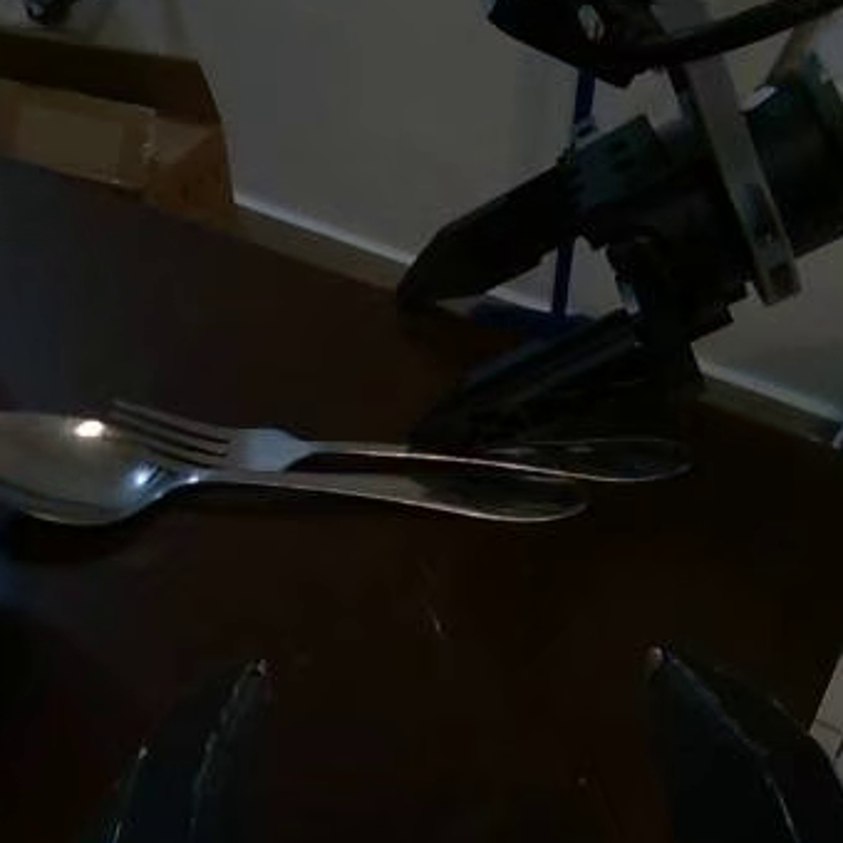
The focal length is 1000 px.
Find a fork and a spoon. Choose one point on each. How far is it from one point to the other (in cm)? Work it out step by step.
Fork: at (266, 450), depth ≈ 30.6 cm
Spoon: at (50, 472), depth ≈ 28.4 cm
Gap across the image ≈ 6.0 cm
Depth gap = 30.6 - 28.4 = 2.2 cm
Distance = sqrt(gap across the image^2 + depth gap^2) = sqrt(6.0^2 + 2.2^2) = 6.4 cm
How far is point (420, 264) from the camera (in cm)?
34.2
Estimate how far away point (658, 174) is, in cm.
26.4
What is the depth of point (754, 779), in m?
0.085
